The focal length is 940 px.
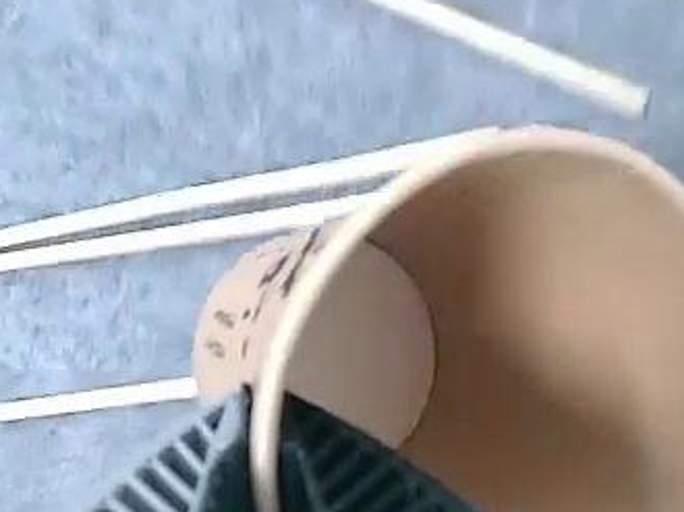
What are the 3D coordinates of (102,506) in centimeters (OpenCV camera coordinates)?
(-2.7, 2.8, 10.4)

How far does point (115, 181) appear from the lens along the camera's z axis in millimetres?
288

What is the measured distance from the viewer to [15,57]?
11.50 inches

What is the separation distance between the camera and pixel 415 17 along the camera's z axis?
11.05 inches

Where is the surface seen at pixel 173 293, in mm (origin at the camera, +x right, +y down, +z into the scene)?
(-51, 11, 283)

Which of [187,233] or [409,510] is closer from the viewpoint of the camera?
[409,510]

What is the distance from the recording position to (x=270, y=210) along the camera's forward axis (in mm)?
284

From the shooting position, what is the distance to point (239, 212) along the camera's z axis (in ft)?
0.94

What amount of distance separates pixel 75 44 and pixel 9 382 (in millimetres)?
105

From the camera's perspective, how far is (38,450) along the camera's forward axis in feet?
0.93

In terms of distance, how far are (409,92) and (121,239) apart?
9.7 cm

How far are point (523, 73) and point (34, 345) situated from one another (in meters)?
0.17

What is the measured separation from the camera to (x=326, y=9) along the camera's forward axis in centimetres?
28.6

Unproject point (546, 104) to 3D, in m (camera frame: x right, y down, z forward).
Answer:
(0.060, -0.044, 0.279)

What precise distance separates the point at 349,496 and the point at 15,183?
8.40 inches

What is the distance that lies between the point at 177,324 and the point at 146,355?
0.044 ft

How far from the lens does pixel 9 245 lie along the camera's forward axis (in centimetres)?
28.7

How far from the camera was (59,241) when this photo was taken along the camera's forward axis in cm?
28.7

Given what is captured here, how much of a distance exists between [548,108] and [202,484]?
0.657 ft

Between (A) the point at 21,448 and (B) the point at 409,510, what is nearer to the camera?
(B) the point at 409,510

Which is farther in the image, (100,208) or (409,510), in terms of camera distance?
(100,208)
